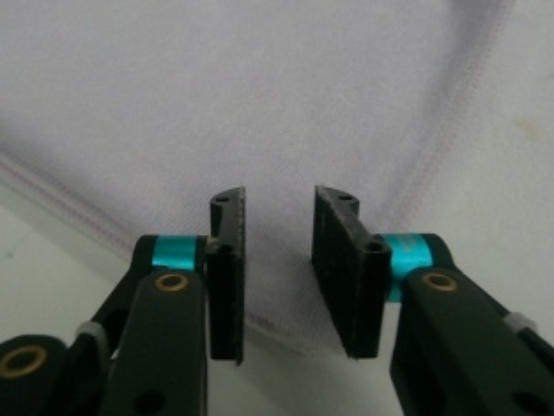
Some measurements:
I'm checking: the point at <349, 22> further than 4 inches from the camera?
Yes.
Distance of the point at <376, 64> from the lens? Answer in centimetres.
17.4 centimetres.
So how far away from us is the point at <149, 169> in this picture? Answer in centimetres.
14.3 centimetres.
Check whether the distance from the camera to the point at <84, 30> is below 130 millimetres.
No.
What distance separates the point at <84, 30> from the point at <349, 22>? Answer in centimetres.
13.5 centimetres.
